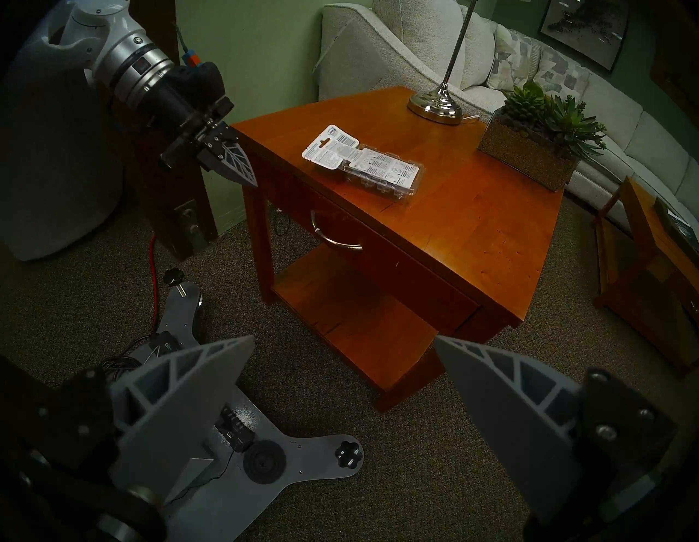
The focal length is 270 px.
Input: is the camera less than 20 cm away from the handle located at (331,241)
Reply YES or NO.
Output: NO
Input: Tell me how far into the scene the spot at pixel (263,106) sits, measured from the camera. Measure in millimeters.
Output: Looks like 895 mm.
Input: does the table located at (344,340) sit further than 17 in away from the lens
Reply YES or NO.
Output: YES
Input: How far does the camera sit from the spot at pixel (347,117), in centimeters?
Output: Approximately 55.6 cm.
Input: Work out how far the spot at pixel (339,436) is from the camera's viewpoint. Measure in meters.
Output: 0.623 m.
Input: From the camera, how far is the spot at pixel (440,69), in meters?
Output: That's 0.911 m.
